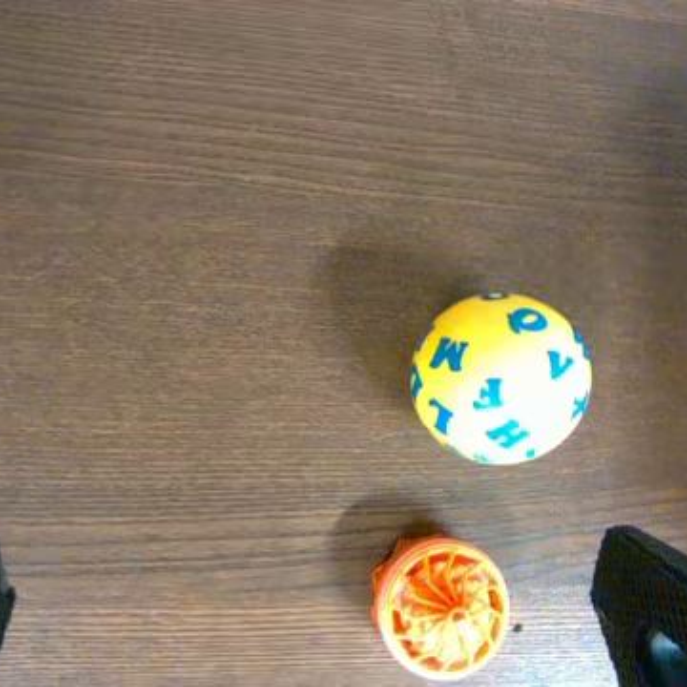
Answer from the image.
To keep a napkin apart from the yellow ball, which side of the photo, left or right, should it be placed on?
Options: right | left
left

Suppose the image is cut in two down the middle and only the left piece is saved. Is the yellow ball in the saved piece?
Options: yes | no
no

